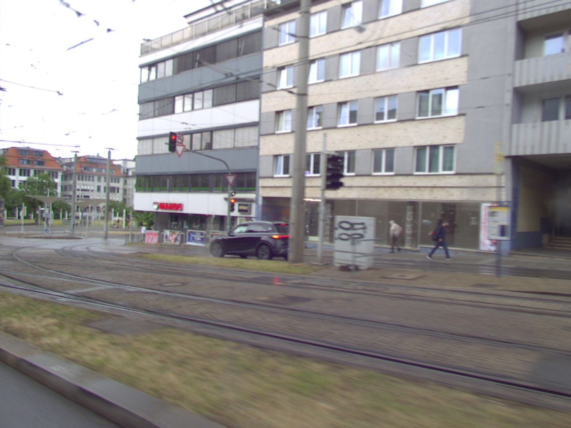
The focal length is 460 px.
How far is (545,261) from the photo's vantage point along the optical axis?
18625 millimetres

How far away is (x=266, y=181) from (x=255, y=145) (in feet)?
9.10

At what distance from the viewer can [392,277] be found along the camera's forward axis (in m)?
12.0

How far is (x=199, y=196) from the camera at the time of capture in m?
34.4

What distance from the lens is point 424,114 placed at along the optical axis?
23389mm

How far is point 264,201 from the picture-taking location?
3040cm

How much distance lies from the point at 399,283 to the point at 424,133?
1400cm

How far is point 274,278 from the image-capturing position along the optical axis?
12401 millimetres

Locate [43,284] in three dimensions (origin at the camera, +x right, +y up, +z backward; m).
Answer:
(-5.81, -1.64, -11.00)

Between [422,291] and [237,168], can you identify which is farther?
[237,168]

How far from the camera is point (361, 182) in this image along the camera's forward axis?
82.4ft

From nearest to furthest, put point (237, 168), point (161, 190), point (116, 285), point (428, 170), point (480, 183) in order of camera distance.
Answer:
point (116, 285) → point (480, 183) → point (428, 170) → point (237, 168) → point (161, 190)

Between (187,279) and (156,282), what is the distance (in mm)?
983

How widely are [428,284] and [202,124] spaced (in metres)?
26.6

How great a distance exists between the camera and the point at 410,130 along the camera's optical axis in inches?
921

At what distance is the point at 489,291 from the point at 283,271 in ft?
19.5

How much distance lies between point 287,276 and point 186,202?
24.5 meters

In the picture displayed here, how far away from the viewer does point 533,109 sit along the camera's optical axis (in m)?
20.5

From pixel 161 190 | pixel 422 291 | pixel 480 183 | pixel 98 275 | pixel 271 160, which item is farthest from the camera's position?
pixel 161 190

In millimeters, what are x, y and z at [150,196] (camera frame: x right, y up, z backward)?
(-11444, 1447, -38723)

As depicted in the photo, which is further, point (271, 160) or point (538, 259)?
point (271, 160)

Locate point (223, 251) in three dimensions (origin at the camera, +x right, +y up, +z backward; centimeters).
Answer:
(-265, -155, -1964)

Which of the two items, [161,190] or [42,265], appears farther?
[161,190]
